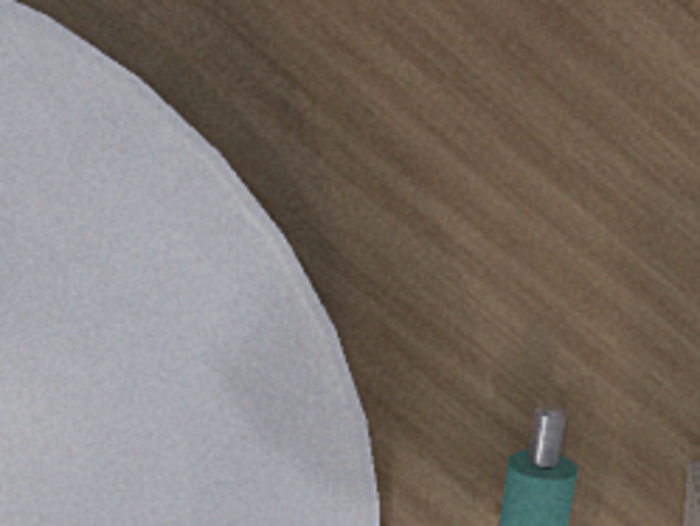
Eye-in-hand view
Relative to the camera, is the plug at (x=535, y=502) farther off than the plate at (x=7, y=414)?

no

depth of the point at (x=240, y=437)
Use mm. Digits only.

185

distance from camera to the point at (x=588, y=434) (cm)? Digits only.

18.0

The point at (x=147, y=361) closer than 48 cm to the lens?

yes

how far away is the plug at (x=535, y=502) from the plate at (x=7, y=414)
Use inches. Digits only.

4.0

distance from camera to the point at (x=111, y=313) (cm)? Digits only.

19.1

